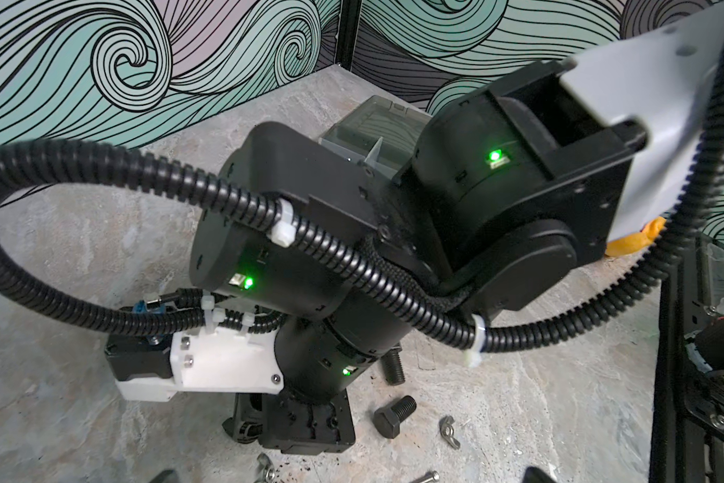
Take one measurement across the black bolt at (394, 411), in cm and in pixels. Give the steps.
Physical span ~ 4.0 cm
Endpoints: (380, 433), (405, 396)
Span in the image = sqrt((405 - 380)**2 + (433 - 396)**2) = 45 px
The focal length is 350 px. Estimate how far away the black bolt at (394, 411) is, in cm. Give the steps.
Depth = focal length * physical span / span in the image = 350 * 4.0 / 45 = 31.1 cm
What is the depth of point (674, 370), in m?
0.429
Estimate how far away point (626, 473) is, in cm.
34.3
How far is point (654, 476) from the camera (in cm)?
35.4
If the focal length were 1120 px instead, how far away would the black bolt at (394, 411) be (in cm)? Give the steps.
Depth = focal length * physical span / span in the image = 1120 * 4.0 / 45 = 99.6 cm
